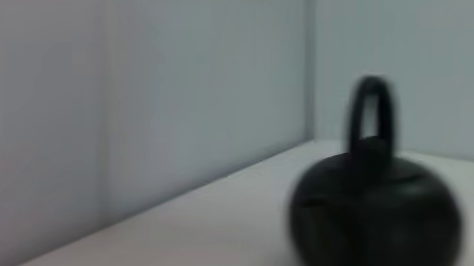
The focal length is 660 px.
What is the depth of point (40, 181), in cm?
53.7
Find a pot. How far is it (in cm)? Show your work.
Location: (377, 222)
Endpoints: (294, 246), (426, 168)
Apparent size = √((426 - 294)² + (246 - 168)²) = 153 px
Actual size ≈ 11.2 cm
Depth = focal length · actual size / apparent size = 660 · 11.2 / 153 = 48.3 cm
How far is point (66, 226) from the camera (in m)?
0.563
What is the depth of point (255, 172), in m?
0.761
